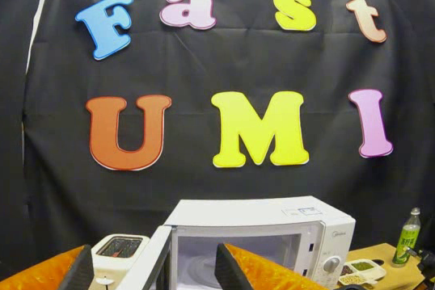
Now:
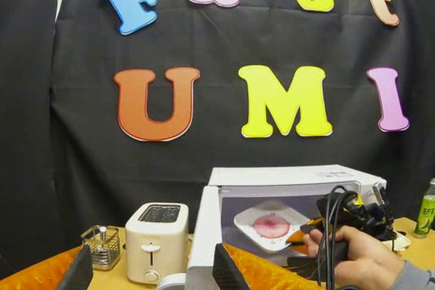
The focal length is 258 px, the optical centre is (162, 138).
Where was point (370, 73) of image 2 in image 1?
[352, 96]
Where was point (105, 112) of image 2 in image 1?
[77, 140]
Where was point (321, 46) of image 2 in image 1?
[300, 68]
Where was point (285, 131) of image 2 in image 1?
[258, 160]
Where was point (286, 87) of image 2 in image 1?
[261, 114]
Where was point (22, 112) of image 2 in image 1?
out of view
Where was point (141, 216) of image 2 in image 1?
[102, 248]
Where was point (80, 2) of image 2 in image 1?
[56, 24]
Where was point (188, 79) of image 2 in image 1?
[160, 107]
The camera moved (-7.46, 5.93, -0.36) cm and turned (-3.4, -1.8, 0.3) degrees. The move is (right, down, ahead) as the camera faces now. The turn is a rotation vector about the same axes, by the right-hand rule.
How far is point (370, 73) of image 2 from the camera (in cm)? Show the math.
Same point in image 1: (352, 96)
Lens distortion: too large to triangulate
Depth by eye ≈ 73.1 cm
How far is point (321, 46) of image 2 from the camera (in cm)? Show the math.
Same point in image 1: (300, 68)
Lens distortion: too large to triangulate
Depth by eye ≈ 80.5 cm
